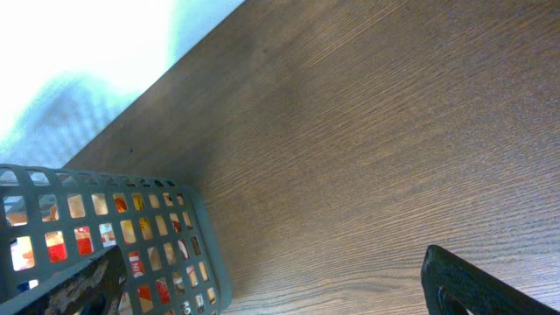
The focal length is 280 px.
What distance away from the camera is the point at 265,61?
394mm

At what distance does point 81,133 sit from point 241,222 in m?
0.414

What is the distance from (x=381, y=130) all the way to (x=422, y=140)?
42mm

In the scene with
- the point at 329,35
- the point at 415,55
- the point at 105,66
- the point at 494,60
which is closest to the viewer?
the point at 494,60

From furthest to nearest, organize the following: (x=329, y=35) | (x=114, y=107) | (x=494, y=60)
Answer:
(x=114, y=107) → (x=329, y=35) → (x=494, y=60)

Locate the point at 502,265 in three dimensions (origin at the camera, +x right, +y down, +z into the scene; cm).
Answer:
(20.7, 10.1, 25.9)

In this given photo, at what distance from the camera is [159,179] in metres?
0.403

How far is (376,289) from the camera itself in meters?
0.313

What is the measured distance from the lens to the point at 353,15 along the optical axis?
0.335 m

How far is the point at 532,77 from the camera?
0.829 feet

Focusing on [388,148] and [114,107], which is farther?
[114,107]

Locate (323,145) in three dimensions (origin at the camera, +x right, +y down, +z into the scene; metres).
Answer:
(0.056, -0.013, 0.349)

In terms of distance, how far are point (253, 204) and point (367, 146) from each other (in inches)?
6.83

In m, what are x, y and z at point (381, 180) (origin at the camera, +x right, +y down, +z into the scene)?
(0.116, 0.027, 0.314)

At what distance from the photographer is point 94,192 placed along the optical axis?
0.982 feet

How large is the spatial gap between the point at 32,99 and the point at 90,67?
0.113 m

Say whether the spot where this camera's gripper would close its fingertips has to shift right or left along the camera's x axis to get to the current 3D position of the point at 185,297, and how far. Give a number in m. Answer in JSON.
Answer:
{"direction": "left", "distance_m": 0.108}

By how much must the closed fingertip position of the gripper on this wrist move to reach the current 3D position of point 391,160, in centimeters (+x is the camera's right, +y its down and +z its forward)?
(12.5, -3.0, 21.5)

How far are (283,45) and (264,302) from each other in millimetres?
348

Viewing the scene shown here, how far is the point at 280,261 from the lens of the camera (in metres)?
0.374

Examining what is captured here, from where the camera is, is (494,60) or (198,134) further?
(198,134)

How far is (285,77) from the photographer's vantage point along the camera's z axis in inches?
14.87

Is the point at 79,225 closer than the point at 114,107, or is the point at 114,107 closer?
the point at 79,225

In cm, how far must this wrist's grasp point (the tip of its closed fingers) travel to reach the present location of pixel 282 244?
29.0

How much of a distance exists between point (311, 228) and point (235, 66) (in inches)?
10.04

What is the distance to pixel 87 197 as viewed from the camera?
28.9cm

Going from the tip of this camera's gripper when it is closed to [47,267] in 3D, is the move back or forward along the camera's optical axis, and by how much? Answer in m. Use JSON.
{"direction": "forward", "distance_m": 0.136}
